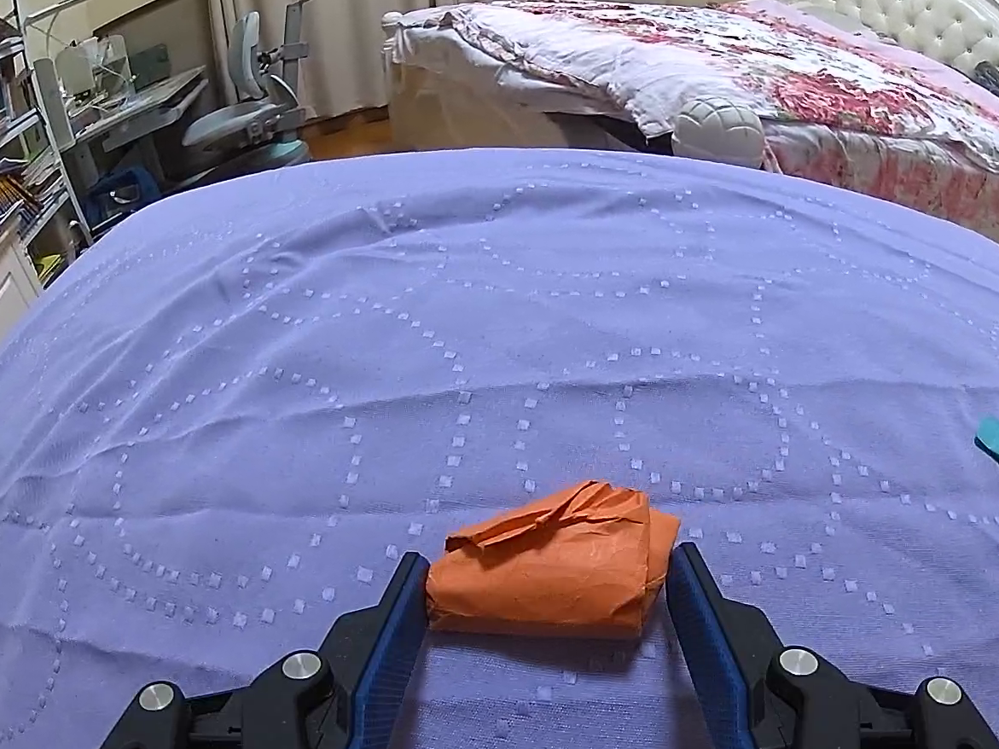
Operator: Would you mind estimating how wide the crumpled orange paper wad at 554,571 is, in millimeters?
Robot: Close to 32 millimeters.
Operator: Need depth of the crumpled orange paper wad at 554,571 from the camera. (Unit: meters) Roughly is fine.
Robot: Depth: 0.11 meters.
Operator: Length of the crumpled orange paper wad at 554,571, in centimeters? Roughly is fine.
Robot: Maybe 5 centimeters.
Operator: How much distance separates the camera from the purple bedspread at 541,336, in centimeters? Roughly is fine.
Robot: I'd estimate 19 centimeters.
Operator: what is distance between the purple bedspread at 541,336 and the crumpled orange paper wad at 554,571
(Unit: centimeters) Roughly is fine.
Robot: Straight line: 10 centimeters.
